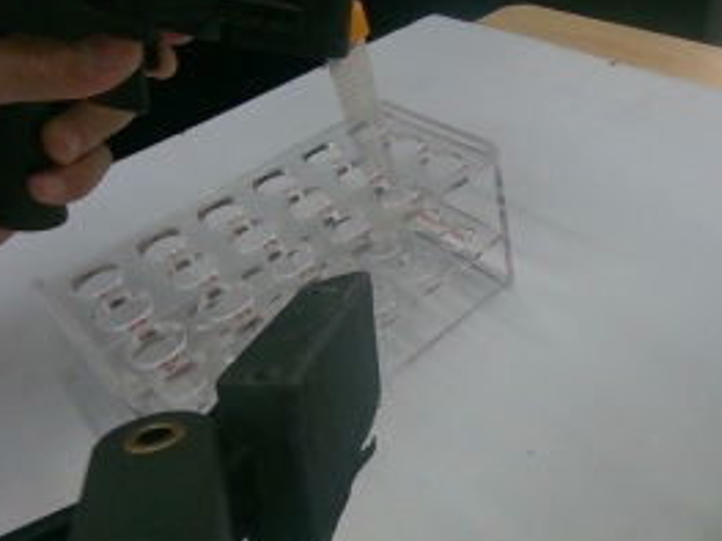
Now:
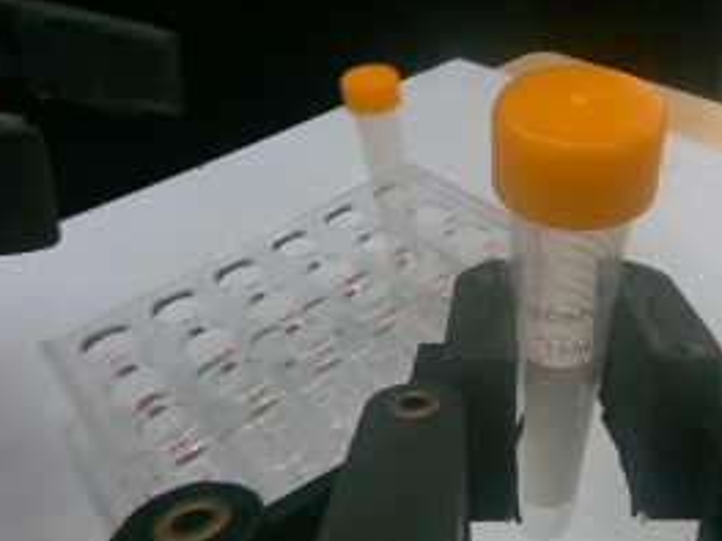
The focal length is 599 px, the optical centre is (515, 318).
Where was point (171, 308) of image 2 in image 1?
[156, 246]
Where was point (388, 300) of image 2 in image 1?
[365, 224]
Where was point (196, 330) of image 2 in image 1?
[181, 263]
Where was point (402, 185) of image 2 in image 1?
[376, 122]
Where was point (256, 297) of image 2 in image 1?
[239, 231]
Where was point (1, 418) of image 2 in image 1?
[4, 375]
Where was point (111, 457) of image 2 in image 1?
[106, 375]
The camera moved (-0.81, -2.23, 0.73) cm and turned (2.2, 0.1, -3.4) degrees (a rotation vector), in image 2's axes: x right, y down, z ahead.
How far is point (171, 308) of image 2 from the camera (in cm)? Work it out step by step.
In image 1: (156, 246)
Lens distortion: small
With the camera's turn undone = (156, 246) rotated by (-2.2, -0.1, 3.4) degrees = (160, 248)
Disparity in y = 248 - 308 = -60 px
Pixels from centre = 248 - 318 = -70 px
Depth = (focal length * move down - pixels from centre * move ahead) / disparity = (599 * (-2.23) - (-70) * 0.73) / (-60) = (-1335.77 - (-51.1)) / (-60) = -1284.67 / (-60) = 21.4 cm
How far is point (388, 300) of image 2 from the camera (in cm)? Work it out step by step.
In image 1: (365, 224)
Lens distortion: small
With the camera's turn undone = (365, 224) rotated by (-2.2, -0.1, 3.4) degrees = (370, 239)
Disparity in y = 239 - 300 = -61 px
Pixels from centre = 239 - 318 = -79 px
Depth = (focal length * move down - pixels from centre * move ahead) / disparity = (599 * (-2.23) - (-79) * 0.73) / (-61) = (-1335.77 - (-57.67)) / (-61) = -1278.1 / (-61) = 21.0 cm
